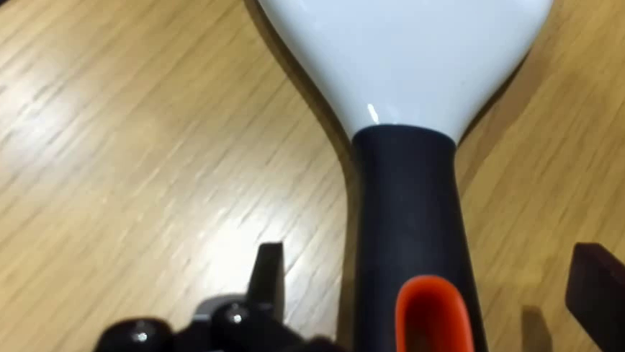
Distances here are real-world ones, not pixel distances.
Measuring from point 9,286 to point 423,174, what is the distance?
0.127 meters

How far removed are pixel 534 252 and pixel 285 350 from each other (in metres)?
0.126

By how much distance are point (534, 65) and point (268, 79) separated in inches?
4.57

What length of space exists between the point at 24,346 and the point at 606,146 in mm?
221

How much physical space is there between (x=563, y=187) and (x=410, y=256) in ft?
0.297

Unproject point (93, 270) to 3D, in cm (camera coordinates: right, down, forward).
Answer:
(-6.6, 2.8, 15.9)

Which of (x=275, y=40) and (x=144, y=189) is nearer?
(x=144, y=189)

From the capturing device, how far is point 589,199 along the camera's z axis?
20.3cm

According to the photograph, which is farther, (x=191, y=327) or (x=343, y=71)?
(x=343, y=71)

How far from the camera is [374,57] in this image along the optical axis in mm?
190

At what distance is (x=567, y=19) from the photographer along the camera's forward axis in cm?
24.4

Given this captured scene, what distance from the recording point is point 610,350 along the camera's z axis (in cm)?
13.1

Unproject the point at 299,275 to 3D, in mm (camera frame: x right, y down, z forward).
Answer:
(-4, 32, 169)

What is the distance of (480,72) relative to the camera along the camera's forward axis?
0.193 meters

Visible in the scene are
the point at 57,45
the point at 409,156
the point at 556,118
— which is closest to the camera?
the point at 409,156

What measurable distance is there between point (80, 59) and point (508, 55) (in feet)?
0.512

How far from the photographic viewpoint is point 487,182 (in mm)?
198

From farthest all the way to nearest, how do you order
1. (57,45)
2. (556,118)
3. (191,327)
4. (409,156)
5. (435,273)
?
(556,118) > (57,45) > (409,156) > (435,273) > (191,327)

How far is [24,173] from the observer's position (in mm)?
169

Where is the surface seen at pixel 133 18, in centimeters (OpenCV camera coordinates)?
(-6.7, -5.9, 20.3)

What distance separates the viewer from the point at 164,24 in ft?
0.670

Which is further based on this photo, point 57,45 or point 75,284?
point 57,45

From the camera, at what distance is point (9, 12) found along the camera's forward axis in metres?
0.196
